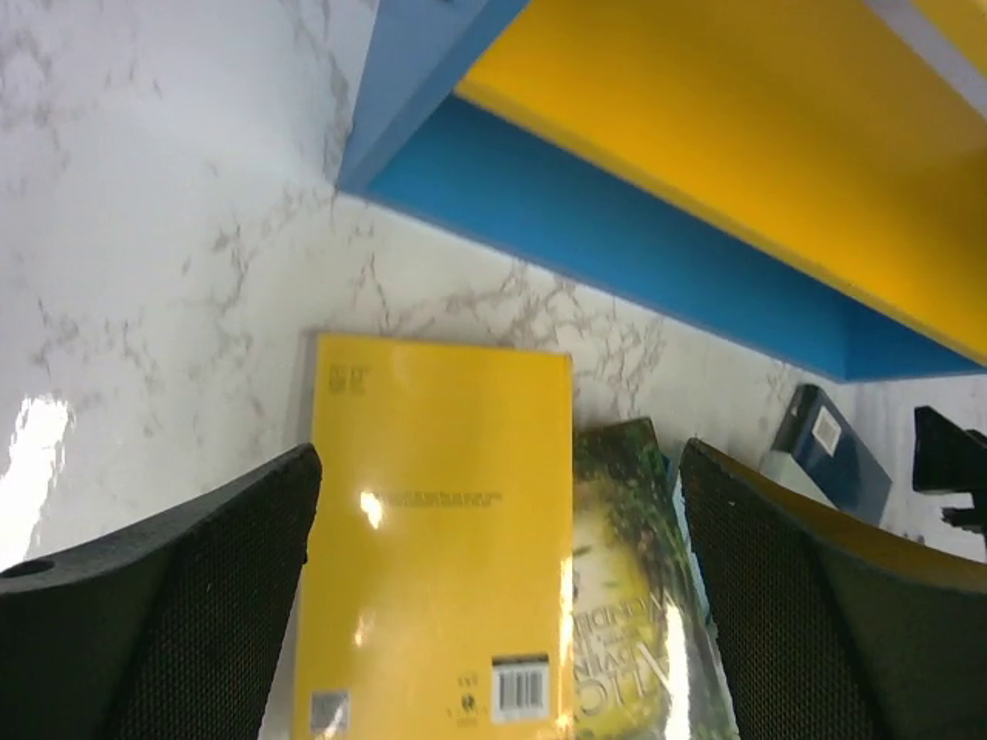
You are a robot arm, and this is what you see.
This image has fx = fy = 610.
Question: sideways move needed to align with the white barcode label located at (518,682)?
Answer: 11 mm to the right

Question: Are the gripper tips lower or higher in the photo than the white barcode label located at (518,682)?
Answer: higher

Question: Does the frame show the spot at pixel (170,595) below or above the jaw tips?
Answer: below

